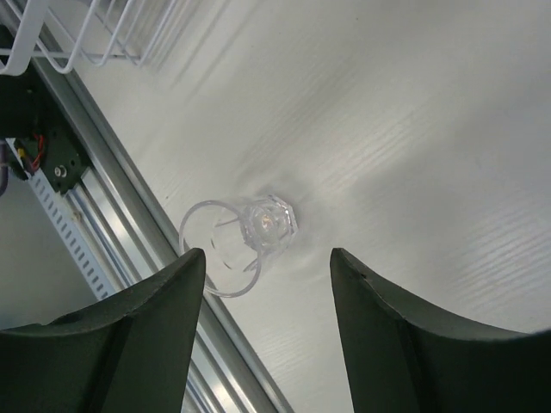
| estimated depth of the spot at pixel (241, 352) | 0.321 m |
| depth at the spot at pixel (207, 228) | 0.308 m |
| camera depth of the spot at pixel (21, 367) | 0.045 m |
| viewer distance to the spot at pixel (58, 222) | 0.411 m |
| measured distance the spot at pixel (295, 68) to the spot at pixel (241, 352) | 0.255 m |
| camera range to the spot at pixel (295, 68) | 0.238 m |
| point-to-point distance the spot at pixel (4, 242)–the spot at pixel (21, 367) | 0.578 m |
